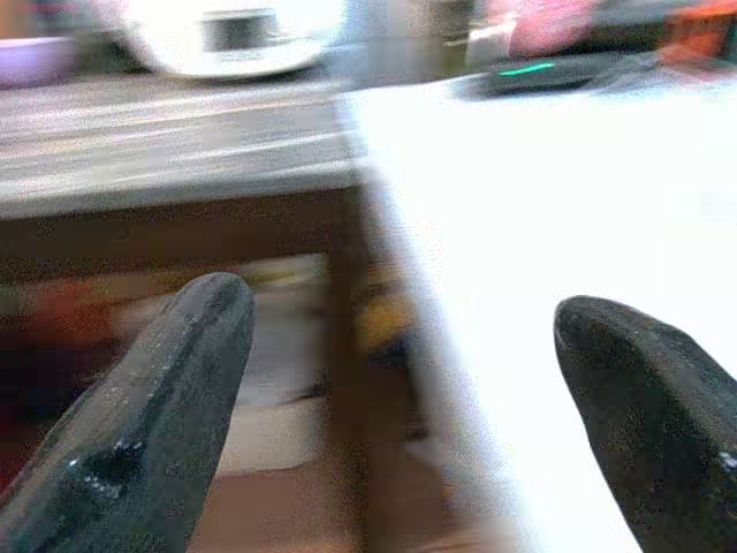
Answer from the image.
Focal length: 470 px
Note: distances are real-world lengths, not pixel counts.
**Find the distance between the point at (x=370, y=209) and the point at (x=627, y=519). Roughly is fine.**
35cm.

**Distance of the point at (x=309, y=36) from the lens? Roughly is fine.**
69cm.

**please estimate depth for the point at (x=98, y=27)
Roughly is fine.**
89cm.

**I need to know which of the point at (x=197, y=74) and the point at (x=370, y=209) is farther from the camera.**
The point at (x=197, y=74).

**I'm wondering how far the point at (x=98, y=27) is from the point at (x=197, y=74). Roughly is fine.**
37cm.

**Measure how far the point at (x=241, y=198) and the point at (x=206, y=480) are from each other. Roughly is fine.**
34cm.

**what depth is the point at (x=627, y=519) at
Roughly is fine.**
8cm.

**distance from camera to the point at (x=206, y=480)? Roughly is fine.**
8cm.

